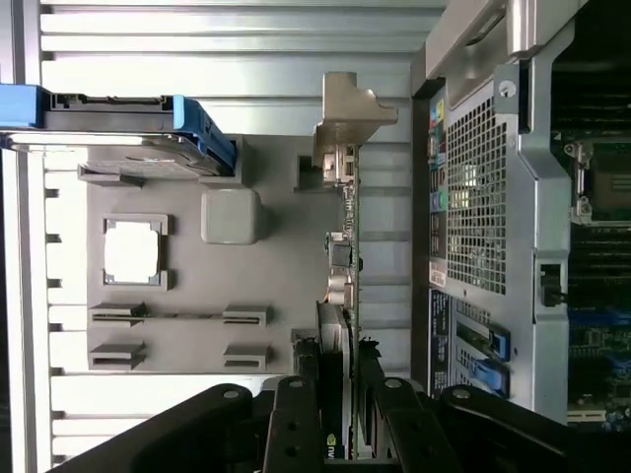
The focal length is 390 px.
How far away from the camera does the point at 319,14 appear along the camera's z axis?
1.108 feet

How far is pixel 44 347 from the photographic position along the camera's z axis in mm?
347

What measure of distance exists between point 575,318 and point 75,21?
0.509 meters

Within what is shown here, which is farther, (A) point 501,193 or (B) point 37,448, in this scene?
(B) point 37,448

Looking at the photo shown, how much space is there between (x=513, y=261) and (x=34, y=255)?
38.2 centimetres

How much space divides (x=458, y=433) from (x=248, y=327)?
0.259 meters

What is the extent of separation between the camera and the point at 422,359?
334 mm

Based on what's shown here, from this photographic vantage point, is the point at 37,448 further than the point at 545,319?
Yes

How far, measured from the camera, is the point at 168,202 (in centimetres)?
33.6

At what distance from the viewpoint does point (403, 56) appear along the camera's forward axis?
0.338 m

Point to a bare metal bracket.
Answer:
[347, 108]

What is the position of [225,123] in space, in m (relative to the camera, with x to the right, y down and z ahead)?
(-0.079, -0.104, 0.341)

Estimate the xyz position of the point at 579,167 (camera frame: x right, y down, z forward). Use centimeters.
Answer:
(22.4, -6.3, 32.5)

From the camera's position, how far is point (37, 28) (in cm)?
34.1

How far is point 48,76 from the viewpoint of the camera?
342mm

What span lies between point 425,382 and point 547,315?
17.9 cm

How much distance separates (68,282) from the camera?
1.131 ft

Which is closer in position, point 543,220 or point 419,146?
point 543,220
